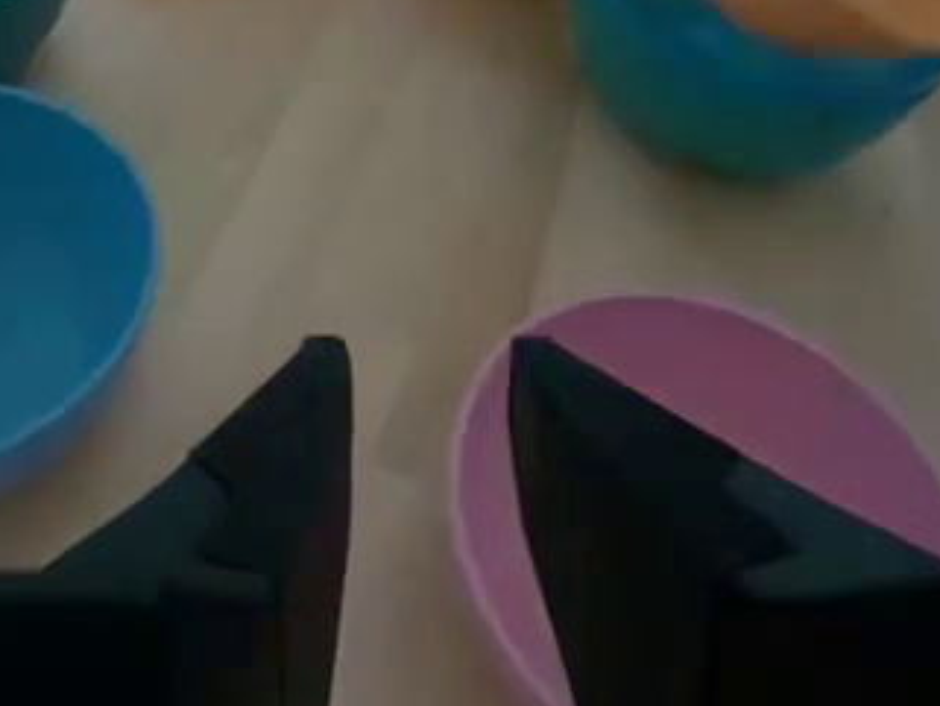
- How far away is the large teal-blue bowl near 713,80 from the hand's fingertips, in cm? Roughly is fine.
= 32
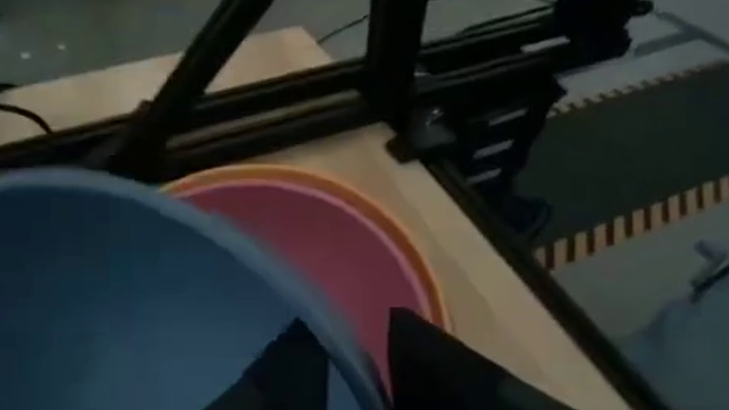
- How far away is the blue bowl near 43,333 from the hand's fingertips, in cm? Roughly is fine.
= 9
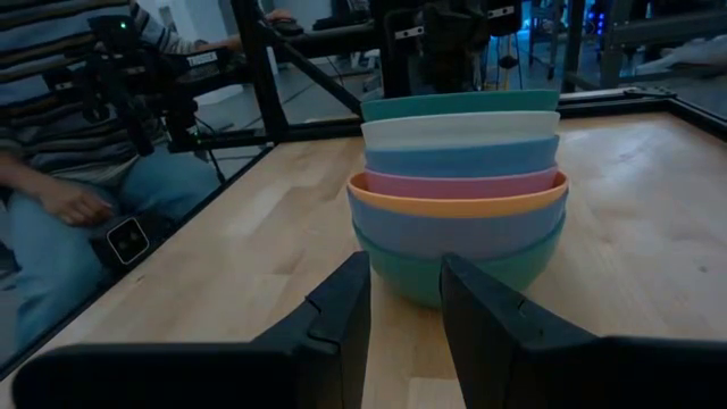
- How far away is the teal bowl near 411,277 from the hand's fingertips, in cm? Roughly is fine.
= 15
